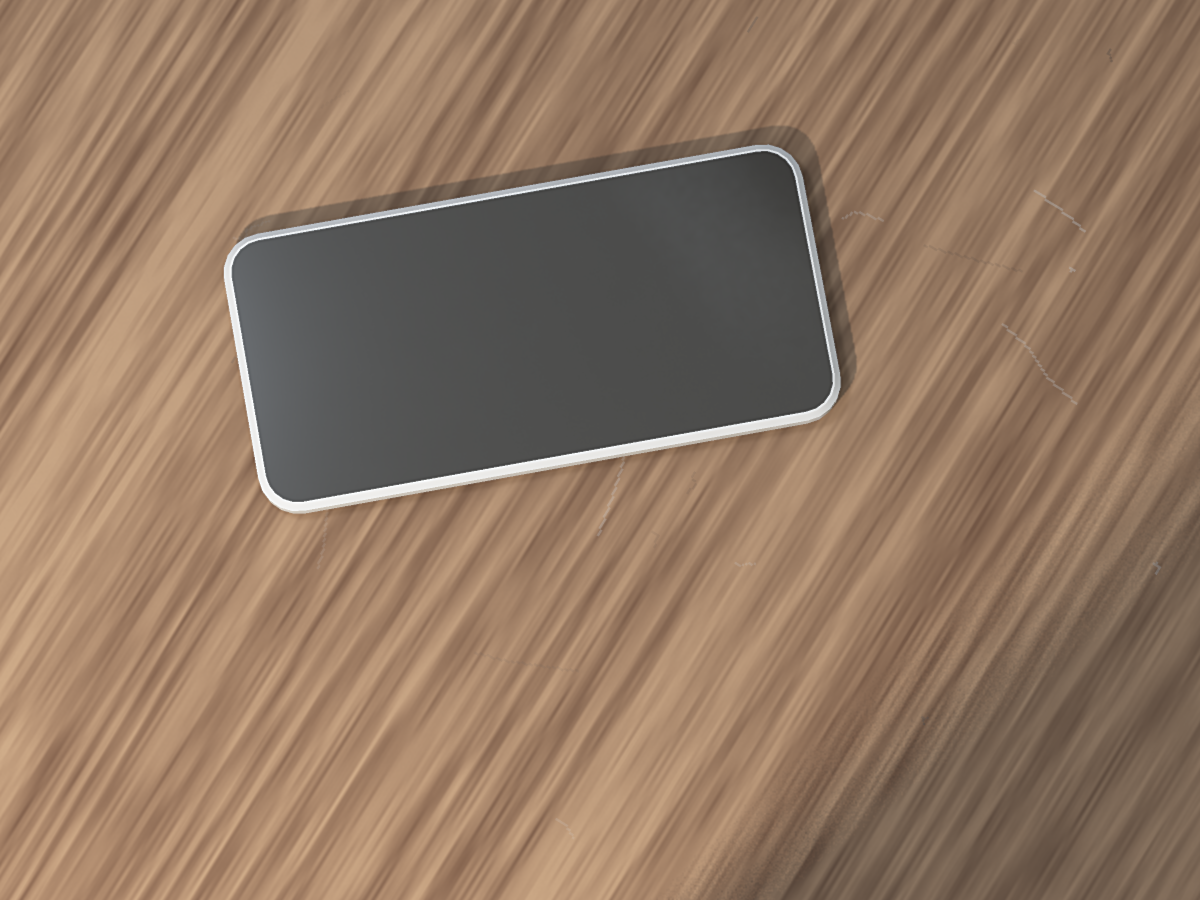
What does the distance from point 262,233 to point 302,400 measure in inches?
1.73

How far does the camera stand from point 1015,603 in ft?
4.050

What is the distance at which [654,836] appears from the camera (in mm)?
1227

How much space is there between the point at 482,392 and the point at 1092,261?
0.158m

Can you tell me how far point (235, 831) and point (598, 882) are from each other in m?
0.091

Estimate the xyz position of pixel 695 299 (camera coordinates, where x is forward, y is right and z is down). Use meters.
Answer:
(1.238, 0.024, -0.038)

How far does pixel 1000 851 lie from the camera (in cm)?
122.5

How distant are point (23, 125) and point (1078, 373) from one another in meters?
0.274

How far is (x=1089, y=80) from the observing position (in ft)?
4.113

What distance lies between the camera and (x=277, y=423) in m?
1.234

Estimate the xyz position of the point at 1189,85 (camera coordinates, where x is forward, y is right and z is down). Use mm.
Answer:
(1253, 149, -92)

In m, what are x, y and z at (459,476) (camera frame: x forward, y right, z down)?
(1.232, -0.035, 0.007)

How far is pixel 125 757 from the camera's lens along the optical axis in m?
1.230

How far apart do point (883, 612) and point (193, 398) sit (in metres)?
0.181

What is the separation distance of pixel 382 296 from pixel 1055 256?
0.170 metres

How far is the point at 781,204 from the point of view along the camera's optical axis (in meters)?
1.241

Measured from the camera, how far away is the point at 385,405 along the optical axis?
1.235 m

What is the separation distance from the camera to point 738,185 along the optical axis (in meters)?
1.242
